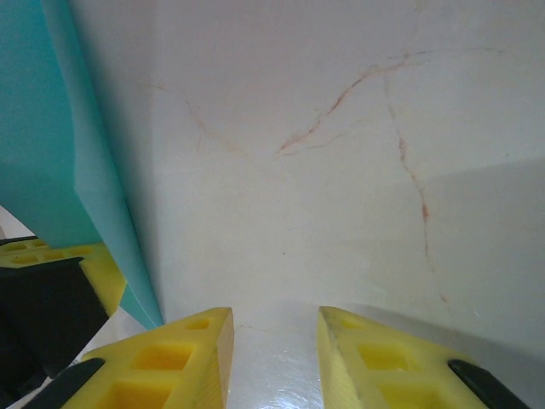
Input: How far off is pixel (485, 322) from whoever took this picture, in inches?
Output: 3.1 inches
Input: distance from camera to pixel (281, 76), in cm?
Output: 9.3 centimetres
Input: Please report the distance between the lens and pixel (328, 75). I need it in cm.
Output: 8.4 centimetres
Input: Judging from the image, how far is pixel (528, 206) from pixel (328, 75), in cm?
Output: 5.3 centimetres
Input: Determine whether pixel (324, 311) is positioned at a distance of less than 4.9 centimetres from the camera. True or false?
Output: false
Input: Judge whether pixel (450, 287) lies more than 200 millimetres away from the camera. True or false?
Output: false
